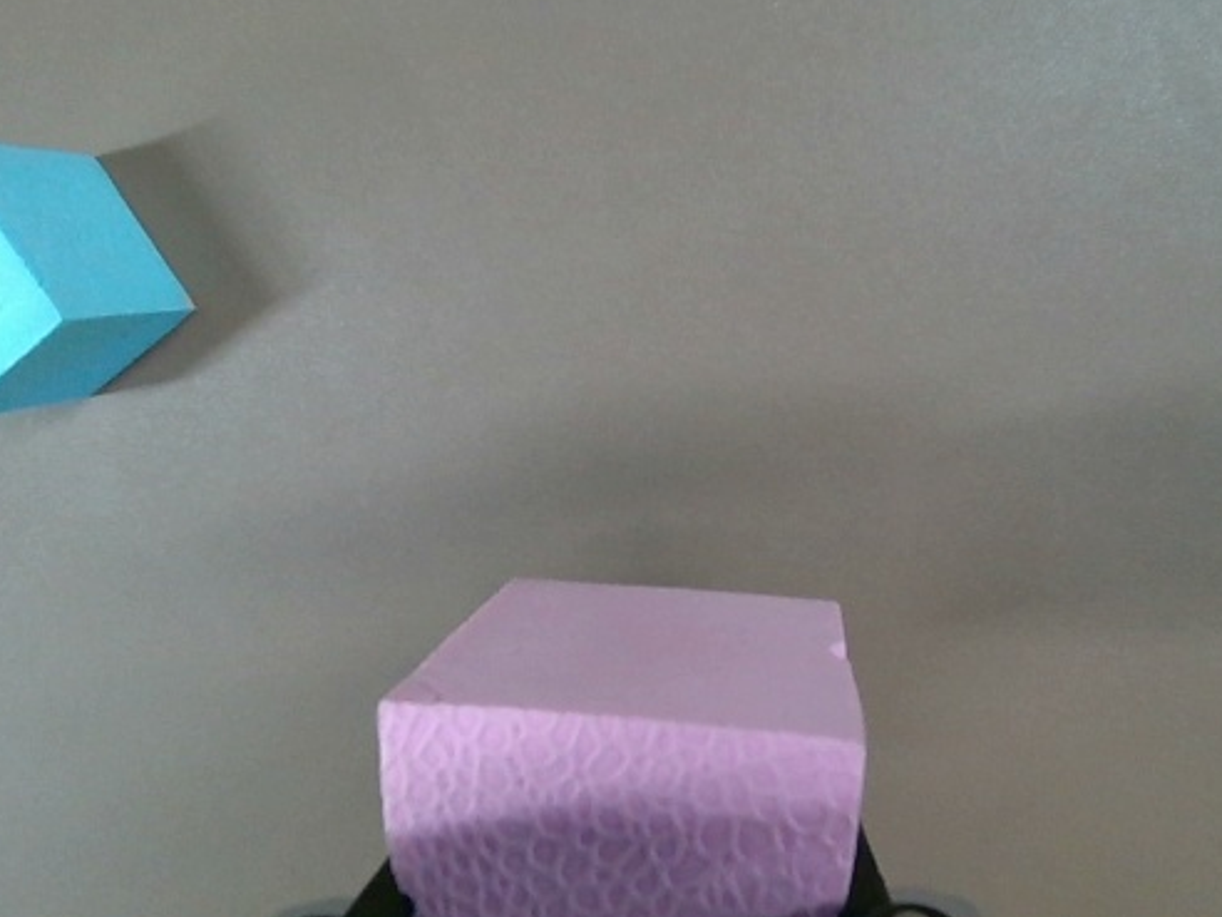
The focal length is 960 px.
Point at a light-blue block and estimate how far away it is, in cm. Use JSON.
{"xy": [28, 277], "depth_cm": 27.0}
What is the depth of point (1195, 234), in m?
0.266
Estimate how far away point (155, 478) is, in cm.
34.1
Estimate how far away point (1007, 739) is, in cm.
30.7
